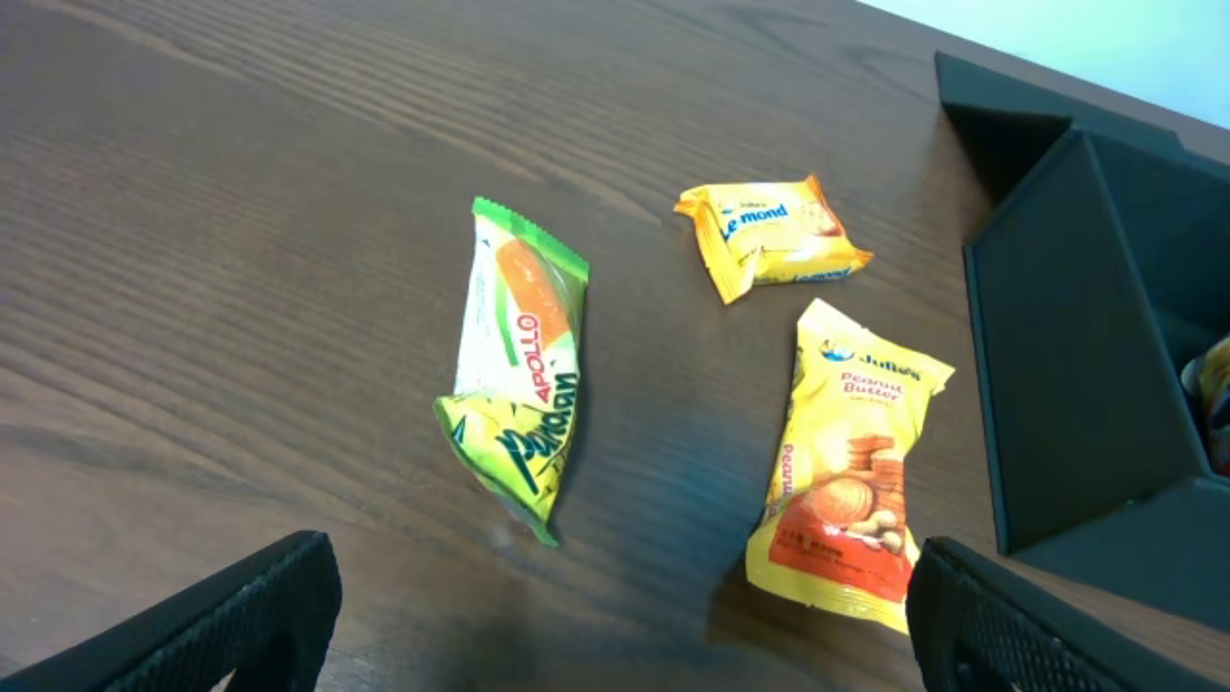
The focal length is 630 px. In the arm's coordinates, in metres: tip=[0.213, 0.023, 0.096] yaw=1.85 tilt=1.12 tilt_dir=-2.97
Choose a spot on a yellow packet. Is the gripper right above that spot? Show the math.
Yellow packet: at (771, 231)
Spot straight below the gripper: (538, 684)
Gap right in the picture ≈ 0.088 m
Gap up in the picture ≈ 0.182 m
Picture right, in the arm's axes = (cos(yaw), sin(yaw)) = (cos(1.85), sin(1.85)) = (-0.276, 0.961)
Picture up, in the arm's axes = (-sin(yaw), cos(yaw)) = (-0.961, -0.276)
Move = gap right * picture right + gap up * picture up = 0.088 * (-0.276, 0.961) + 0.182 * (-0.961, -0.276) = (-0.199, 0.034) m
New position = tip + move = (0.213, 0.023) + (-0.199, 0.034) = (0.014, 0.057) m
Length of the move = sqrt((-0.199)^2 + 0.034^2) = 0.202 m
Lined up (within 0.02 m)? 0.202 >= 0.02, so no
